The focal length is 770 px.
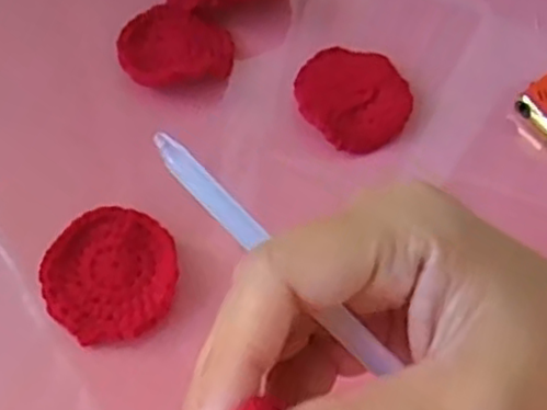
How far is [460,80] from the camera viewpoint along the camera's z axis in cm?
91.2

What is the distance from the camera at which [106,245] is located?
0.947 ft

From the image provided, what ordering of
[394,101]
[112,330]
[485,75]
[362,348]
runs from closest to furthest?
[362,348], [112,330], [394,101], [485,75]

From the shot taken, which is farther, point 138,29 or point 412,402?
point 138,29

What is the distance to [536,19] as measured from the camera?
2.687ft

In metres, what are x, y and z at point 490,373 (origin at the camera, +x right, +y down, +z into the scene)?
(0.050, 0.039, 0.180)

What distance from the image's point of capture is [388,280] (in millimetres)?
185

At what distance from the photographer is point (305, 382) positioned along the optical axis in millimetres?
215

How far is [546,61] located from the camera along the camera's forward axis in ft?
2.846

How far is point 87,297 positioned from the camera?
0.281 meters

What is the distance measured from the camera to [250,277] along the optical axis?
0.175 m

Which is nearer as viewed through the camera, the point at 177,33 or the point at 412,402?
the point at 412,402

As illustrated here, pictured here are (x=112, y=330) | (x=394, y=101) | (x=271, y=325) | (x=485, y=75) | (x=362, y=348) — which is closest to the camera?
(x=271, y=325)

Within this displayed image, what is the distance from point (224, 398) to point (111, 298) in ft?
0.404

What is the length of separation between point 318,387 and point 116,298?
0.324 feet

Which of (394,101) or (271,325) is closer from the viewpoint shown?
(271,325)

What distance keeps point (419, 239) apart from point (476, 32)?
71.6 cm

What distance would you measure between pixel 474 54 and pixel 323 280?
29.90 inches

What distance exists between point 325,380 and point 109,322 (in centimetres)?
9.7

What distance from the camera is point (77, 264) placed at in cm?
28.5

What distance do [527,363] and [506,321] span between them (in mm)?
11

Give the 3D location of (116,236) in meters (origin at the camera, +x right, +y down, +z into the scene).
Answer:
(-0.060, 0.012, 0.290)

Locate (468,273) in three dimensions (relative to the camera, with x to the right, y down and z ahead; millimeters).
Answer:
(47, 17, 187)
